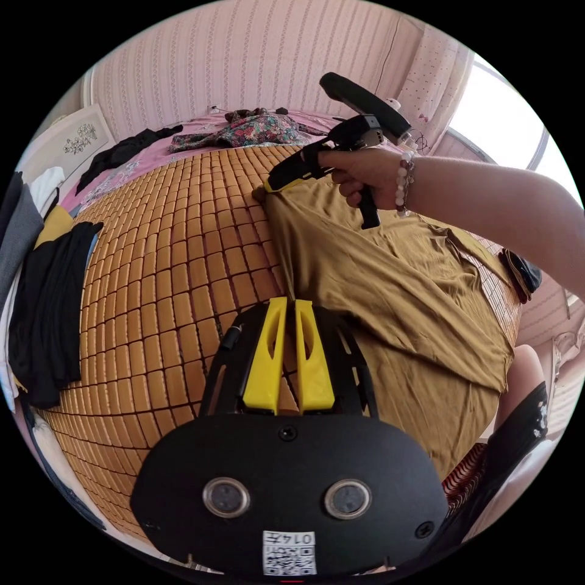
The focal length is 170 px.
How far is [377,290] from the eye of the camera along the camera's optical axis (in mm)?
191

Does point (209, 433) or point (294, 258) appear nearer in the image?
point (209, 433)

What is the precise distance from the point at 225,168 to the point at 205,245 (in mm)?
230

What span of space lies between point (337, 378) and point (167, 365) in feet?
0.511

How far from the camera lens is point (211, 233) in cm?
19.7

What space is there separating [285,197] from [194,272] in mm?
176

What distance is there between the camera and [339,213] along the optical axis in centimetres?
24.8

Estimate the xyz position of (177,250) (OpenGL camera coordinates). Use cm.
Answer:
(-14.6, 6.0, -18.1)

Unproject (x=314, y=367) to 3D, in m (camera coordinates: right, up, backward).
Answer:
(0.009, -0.032, -0.074)

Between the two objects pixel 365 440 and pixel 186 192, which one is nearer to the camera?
pixel 365 440

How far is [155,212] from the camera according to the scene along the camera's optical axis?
20.8cm

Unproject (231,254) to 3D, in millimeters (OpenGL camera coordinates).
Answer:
(-72, 51, -188)

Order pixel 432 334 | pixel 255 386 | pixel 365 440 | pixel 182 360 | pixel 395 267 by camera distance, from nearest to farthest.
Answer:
pixel 365 440 → pixel 255 386 → pixel 182 360 → pixel 432 334 → pixel 395 267

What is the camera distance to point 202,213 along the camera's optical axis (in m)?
0.211

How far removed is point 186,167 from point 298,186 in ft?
0.906

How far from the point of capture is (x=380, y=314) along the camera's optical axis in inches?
6.90

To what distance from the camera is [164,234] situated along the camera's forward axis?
191mm

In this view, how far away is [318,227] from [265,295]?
12.5 cm

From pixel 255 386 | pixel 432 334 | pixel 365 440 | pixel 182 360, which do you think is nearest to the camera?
pixel 365 440

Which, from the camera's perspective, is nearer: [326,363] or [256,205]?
[326,363]

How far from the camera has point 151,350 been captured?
5.21 inches

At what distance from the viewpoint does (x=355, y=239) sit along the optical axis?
22.7 centimetres

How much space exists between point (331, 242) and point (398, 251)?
11.8cm
